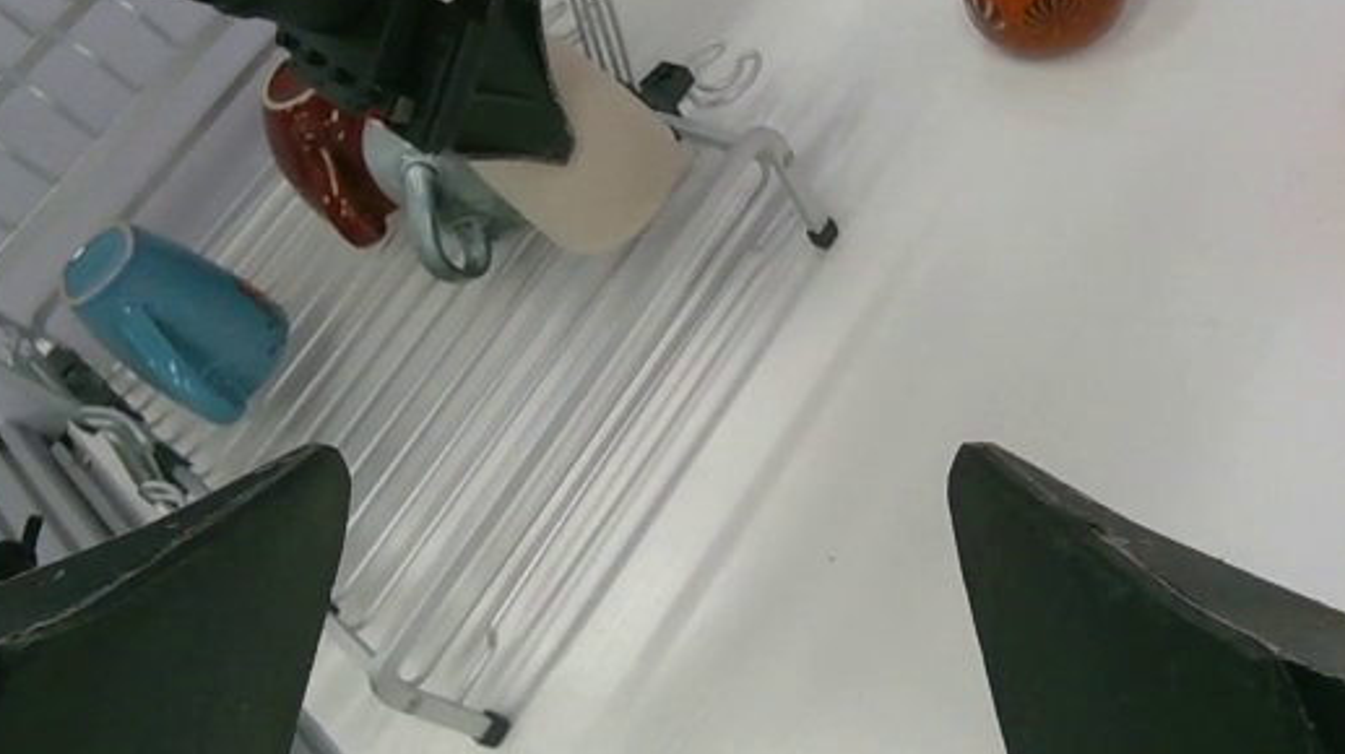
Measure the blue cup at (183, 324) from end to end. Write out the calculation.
Real span ≈ 12.0 cm
Opposite edges: (77, 253), (267, 380)
Apparent span = √((267 − 77)² + (380 − 253)²) = 229 px
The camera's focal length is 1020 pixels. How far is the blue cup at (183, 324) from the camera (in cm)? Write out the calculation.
Distance = focal length × real span / apparent span = 1020 × 12.0 / 229 = 53.4 cm
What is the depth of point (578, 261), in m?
0.601
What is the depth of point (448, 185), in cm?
52.0
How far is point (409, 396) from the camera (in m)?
0.599
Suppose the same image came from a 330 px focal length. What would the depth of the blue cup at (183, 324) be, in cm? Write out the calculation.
Distance = focal length × real span / apparent span = 330 × 12.0 / 229 = 17.3 cm
